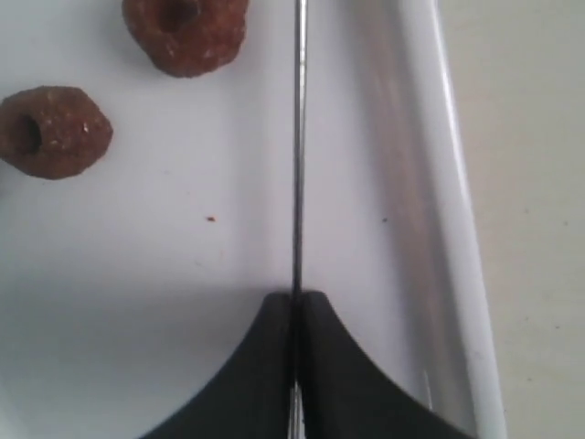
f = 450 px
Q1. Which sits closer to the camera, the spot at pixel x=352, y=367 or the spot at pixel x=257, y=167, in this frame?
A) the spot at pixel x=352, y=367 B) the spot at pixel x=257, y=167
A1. A

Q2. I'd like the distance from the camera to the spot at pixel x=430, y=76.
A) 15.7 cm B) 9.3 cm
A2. B

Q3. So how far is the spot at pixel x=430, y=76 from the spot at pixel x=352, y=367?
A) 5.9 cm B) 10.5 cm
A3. A

